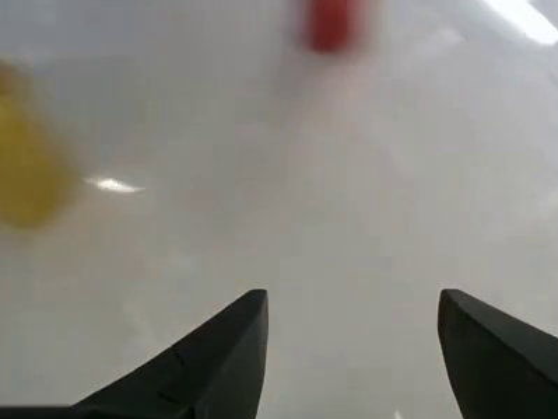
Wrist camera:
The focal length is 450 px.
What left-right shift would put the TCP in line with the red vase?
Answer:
5mm to the left.
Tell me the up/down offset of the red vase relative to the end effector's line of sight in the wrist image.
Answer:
86mm up.
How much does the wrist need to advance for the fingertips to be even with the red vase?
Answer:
Approx. 258mm.
